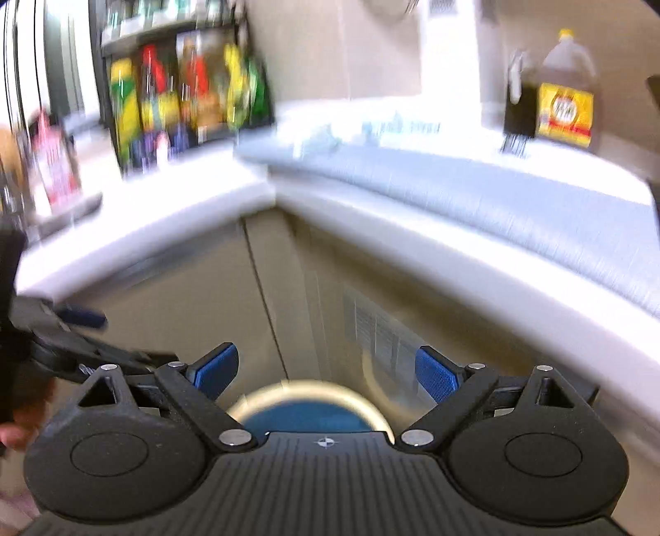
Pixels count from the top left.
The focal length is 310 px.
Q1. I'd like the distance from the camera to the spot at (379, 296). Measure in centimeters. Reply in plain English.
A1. The range from the camera to the spot at (379, 296) is 32.8 centimetres.

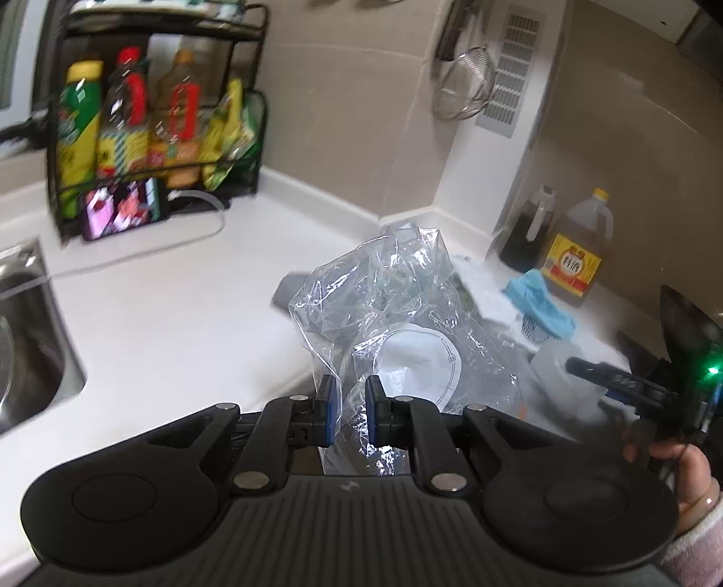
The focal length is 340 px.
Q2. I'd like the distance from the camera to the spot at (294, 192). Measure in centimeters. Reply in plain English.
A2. The range from the camera to the spot at (294, 192) is 62.1 centimetres.

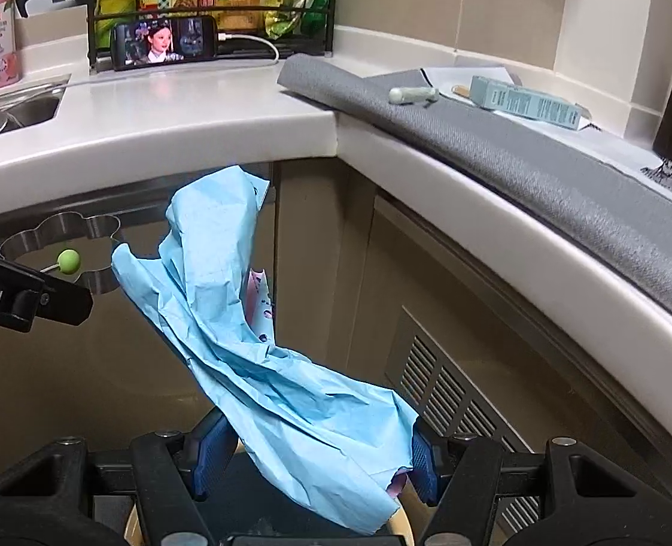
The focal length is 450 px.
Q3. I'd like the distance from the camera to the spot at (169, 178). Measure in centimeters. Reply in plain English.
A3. The range from the camera to the spot at (169, 178) is 32.3 centimetres.

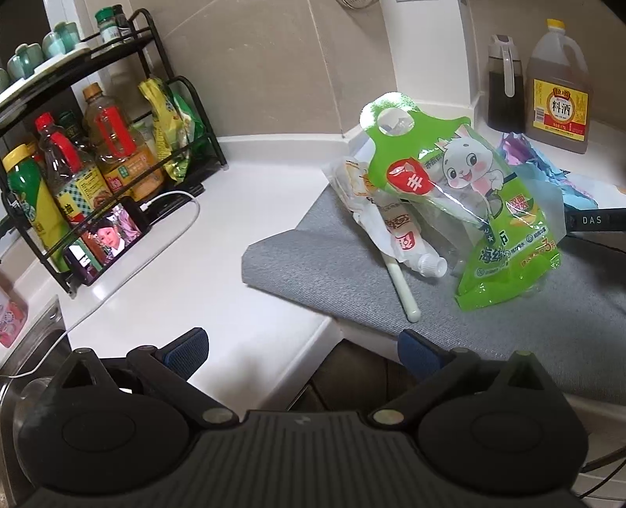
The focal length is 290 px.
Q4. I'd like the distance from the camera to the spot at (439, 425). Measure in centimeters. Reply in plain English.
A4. The range from the camera to the spot at (439, 425) is 5.2 centimetres.

